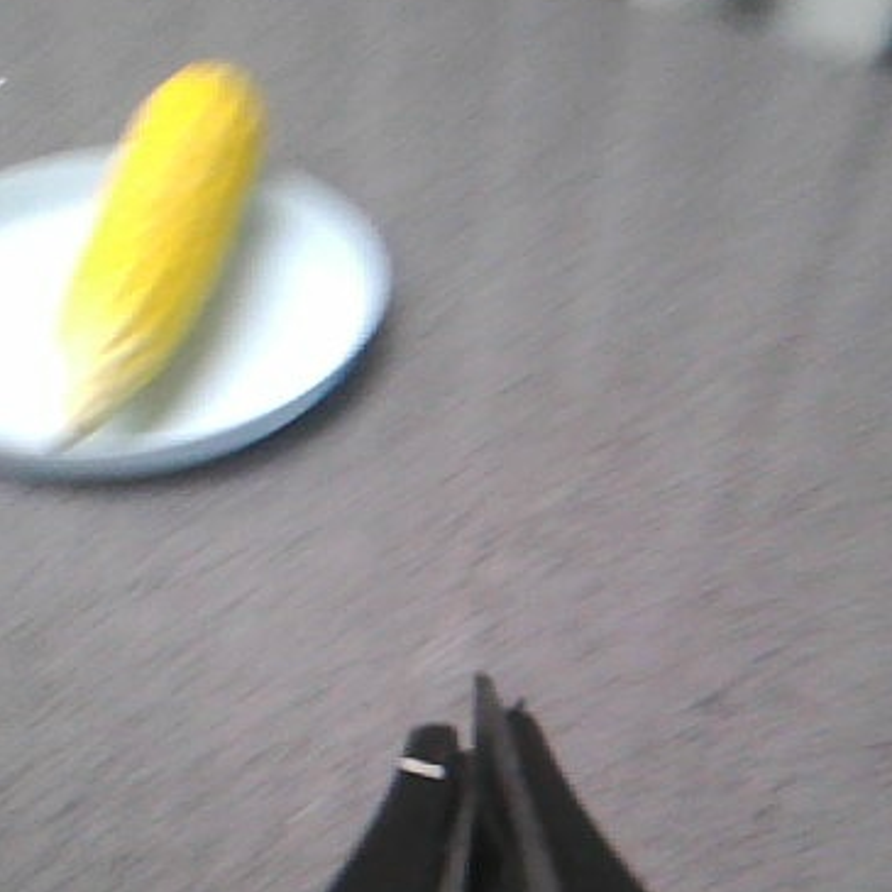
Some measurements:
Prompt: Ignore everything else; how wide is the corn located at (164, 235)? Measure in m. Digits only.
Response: 0.05

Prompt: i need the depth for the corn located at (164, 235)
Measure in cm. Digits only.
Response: 42

